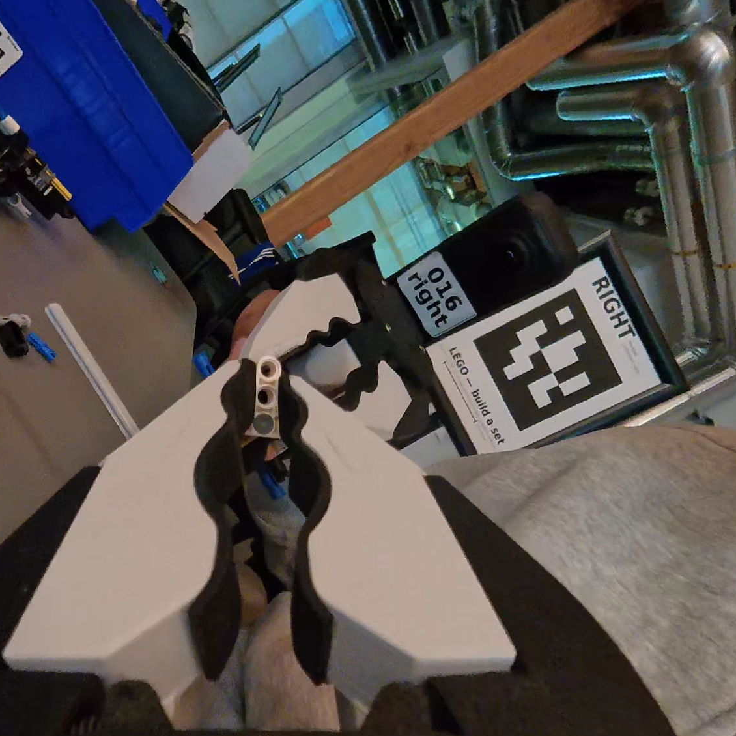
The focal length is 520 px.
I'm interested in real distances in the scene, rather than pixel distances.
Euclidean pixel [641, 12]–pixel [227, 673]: 383.3 centimeters
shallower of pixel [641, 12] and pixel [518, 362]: Pixel [518, 362]
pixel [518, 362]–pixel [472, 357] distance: 6.4 centimeters
